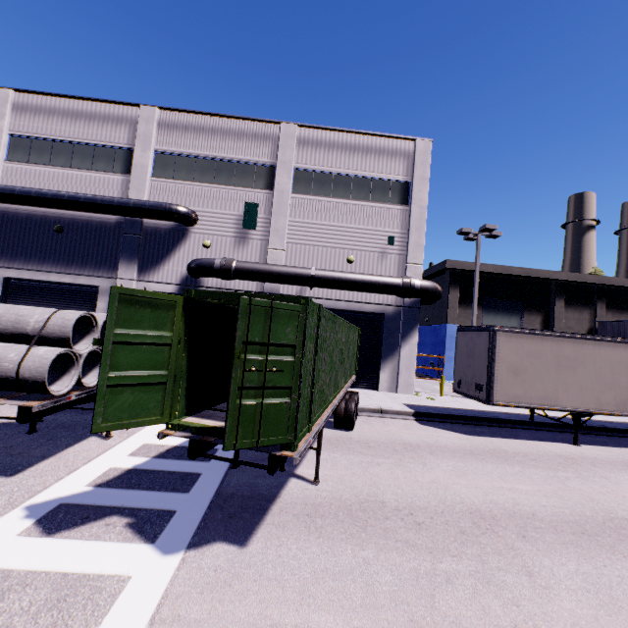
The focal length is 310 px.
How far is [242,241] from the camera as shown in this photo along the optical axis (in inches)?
705

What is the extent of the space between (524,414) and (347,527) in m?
13.6

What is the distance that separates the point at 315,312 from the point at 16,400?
561cm

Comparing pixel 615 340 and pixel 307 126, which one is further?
pixel 307 126

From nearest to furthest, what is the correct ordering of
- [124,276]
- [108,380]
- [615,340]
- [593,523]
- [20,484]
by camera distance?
1. [108,380]
2. [20,484]
3. [593,523]
4. [615,340]
5. [124,276]

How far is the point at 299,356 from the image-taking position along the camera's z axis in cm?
438

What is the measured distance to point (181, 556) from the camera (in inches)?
166

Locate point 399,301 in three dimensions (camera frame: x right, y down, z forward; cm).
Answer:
(496, -71, 1816)

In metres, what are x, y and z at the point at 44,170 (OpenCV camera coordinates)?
(-15.08, -8.05, 17.58)

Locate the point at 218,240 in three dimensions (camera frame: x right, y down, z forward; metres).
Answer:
(-5.43, -4.15, 17.83)

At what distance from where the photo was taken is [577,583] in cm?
441

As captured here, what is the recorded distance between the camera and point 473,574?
4.39 metres

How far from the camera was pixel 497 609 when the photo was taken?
12.6 feet

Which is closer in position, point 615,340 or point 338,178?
point 615,340

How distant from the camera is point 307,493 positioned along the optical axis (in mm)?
6219

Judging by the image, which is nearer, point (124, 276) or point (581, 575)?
point (581, 575)

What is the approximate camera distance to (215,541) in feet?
15.0

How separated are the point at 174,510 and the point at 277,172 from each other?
17155mm

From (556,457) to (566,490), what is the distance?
2832 mm

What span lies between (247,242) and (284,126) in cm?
715

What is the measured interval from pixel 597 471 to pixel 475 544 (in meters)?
6.72

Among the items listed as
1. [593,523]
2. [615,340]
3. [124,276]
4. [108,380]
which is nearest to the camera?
[108,380]

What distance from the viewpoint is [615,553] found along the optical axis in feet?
17.0
